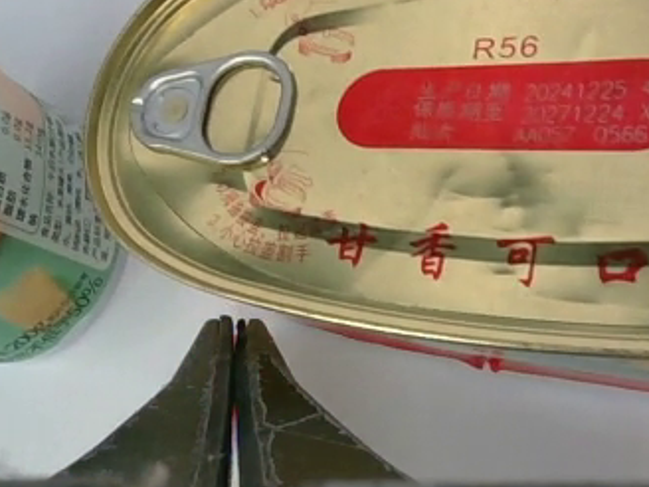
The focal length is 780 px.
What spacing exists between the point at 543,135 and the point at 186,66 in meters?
0.058

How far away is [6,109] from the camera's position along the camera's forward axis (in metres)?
0.147

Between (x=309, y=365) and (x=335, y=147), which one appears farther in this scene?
(x=309, y=365)

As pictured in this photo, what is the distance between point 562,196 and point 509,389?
51 millimetres

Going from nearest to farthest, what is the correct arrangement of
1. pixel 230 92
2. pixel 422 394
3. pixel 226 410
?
1. pixel 226 410
2. pixel 230 92
3. pixel 422 394

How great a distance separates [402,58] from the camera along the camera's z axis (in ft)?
0.379

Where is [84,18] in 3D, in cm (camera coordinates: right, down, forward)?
(-6.7, -6.3, 21.2)

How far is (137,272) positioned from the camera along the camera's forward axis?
17.9 cm

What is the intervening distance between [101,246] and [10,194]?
31 millimetres

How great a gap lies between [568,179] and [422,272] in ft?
0.072

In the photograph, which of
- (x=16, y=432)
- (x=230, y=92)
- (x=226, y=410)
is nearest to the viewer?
(x=226, y=410)

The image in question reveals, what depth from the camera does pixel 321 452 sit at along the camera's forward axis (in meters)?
0.085

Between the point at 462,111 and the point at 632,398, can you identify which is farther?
the point at 632,398

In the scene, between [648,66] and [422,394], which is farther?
[422,394]

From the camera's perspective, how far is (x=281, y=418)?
0.095 metres

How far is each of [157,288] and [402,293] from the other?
88 millimetres

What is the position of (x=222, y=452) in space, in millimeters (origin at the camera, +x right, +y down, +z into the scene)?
(-11, 23, 84)

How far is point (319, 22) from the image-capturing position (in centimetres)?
12.3

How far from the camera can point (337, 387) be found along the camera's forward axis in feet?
0.502

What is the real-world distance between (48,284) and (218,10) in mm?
70

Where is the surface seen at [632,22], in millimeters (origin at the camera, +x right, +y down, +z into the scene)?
(41, -29, 108)

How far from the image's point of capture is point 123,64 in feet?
0.441

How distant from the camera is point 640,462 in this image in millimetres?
131
